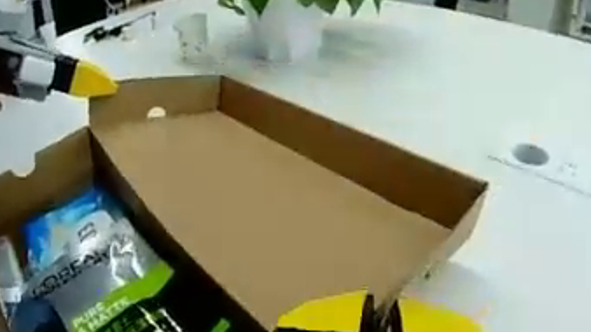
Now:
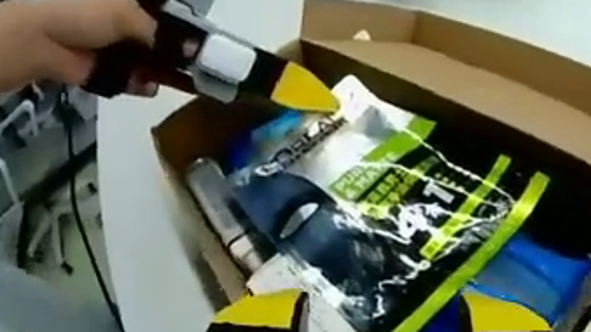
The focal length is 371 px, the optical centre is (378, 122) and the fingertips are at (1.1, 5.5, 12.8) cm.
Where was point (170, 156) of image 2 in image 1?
out of view
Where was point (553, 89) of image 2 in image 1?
[353, 172]
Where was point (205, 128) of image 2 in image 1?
[7, 205]
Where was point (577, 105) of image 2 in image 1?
[375, 189]
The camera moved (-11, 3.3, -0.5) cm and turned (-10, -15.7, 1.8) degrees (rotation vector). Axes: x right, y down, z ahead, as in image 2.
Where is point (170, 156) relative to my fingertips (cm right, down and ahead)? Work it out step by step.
In image 1: out of view, so can't triangulate
Estimated depth ~ 26.0 cm
Right of the camera ~ -16.5 cm
Down from the camera ~ 2.7 cm
From the fingertips = (right, down, depth) - fingertips = (-16.5, 2.7, 26.0) - (1.1, 5.5, 12.8) = (-17.6, -2.8, 13.2) cm
Would closing now pinch that exact spot? no
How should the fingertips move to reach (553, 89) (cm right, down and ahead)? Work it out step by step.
In image 1: (353, 172)
Lens distortion: too large to triangulate
Estimated depth ~ 30.3 cm
Right of the camera ~ 15.5 cm
Down from the camera ~ -2.9 cm
From the fingertips = (right, down, depth) - fingertips = (15.5, -2.9, 30.3) - (1.1, 5.5, 12.8) = (14.4, -8.4, 17.5) cm
Would closing now pinch that exact spot? no
